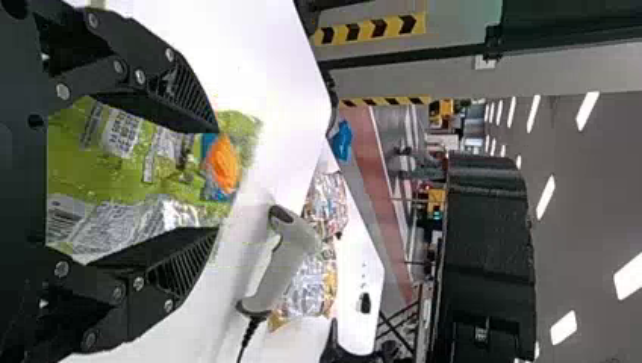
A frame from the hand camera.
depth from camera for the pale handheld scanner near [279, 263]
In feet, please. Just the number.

1.5

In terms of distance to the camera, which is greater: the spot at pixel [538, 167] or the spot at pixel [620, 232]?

spot at pixel [538, 167]

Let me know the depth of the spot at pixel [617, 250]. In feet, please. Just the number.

12.3

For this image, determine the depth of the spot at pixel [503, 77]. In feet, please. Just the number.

7.4

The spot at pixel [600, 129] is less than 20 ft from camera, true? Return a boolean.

True

